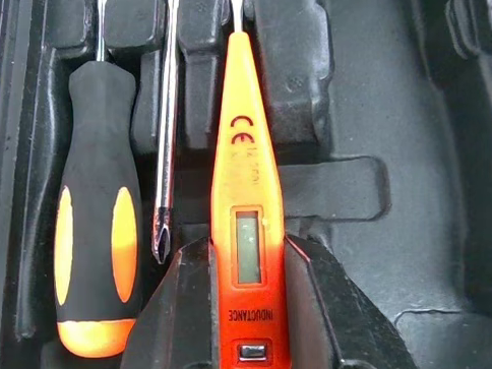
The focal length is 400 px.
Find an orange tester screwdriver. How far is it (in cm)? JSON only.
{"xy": [246, 258], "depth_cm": 9.0}
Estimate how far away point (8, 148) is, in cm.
10.5
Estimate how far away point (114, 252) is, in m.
0.102
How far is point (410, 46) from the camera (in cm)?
11.6
